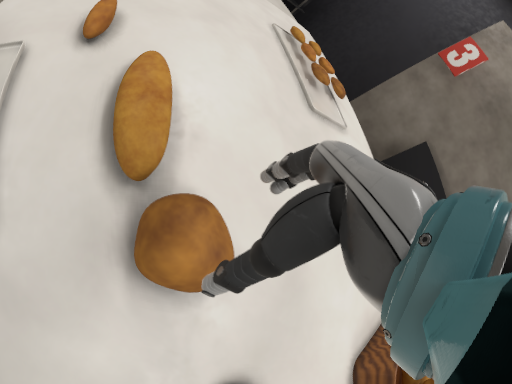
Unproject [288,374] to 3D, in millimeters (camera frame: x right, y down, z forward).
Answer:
(64, 358, 305)

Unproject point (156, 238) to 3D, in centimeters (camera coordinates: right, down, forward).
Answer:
(-10.2, 4.8, 19.8)

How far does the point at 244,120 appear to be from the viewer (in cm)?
45.7

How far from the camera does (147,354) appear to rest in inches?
7.51

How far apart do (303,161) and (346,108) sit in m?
1.175

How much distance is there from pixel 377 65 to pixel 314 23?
1.330 metres

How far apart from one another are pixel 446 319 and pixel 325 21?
3439 mm

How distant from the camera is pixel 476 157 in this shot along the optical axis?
3.190ft

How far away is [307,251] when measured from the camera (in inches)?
3.42

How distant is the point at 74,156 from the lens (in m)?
0.211

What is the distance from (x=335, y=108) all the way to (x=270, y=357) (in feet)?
3.256

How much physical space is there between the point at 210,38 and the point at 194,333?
685 mm

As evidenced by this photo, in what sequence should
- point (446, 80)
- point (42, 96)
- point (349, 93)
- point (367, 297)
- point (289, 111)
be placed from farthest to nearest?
point (349, 93)
point (446, 80)
point (289, 111)
point (42, 96)
point (367, 297)

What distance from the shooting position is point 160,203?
22.9cm

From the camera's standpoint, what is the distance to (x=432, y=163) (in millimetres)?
1207

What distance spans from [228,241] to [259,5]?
1.360 meters

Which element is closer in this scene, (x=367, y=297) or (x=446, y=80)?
(x=367, y=297)

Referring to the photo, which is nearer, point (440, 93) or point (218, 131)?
point (218, 131)

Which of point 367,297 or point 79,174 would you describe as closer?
point 367,297

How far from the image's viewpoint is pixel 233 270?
0.114 metres

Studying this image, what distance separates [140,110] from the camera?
240 millimetres

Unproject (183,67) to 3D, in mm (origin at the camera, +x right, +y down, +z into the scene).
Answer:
(-157, -270, 389)

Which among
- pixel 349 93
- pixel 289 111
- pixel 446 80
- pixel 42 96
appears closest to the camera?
pixel 42 96
